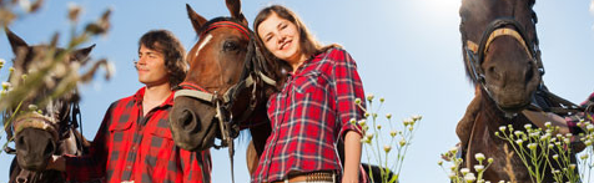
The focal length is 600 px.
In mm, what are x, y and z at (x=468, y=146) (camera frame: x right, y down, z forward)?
(1102, 353, 3760)

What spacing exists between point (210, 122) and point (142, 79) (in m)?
1.40

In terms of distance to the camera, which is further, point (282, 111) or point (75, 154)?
point (75, 154)

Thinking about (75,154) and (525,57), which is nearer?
(525,57)

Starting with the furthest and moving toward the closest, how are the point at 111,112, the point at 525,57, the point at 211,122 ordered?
the point at 111,112
the point at 211,122
the point at 525,57

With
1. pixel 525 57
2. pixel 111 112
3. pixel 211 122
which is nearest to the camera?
pixel 525 57

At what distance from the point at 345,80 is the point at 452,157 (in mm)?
971

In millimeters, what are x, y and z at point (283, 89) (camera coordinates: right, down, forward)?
(-80, -16, 3763)

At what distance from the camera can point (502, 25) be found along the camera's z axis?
339 cm

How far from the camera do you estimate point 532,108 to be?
10.1ft

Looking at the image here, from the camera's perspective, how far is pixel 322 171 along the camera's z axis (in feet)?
10.8

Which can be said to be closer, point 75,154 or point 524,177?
point 524,177

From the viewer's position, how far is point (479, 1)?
3.72 meters

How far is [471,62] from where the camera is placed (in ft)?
11.6

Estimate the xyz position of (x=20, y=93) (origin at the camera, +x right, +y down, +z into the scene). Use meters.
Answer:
(-0.27, 0.00, 0.61)

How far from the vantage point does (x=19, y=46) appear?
6174mm

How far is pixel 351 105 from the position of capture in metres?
3.37

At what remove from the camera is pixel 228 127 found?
13.2ft

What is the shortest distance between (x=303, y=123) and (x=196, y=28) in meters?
2.34

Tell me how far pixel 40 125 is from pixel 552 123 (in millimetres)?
3467

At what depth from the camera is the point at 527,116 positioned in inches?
126

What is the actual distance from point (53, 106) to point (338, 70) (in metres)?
2.92

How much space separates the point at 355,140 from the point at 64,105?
11.0ft
